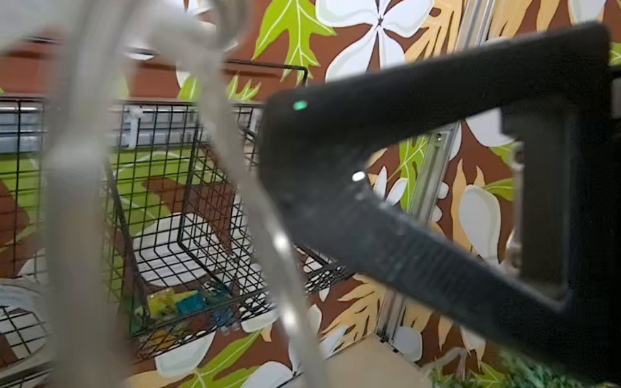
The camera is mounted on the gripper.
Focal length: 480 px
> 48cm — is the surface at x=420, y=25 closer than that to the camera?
no
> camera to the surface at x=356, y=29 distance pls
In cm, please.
55cm
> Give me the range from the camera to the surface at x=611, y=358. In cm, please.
9cm
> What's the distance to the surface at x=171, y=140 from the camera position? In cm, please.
40cm
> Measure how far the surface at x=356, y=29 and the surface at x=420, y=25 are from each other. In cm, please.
14cm
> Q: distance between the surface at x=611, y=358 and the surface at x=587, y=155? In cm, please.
4cm
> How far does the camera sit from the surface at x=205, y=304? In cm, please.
37cm
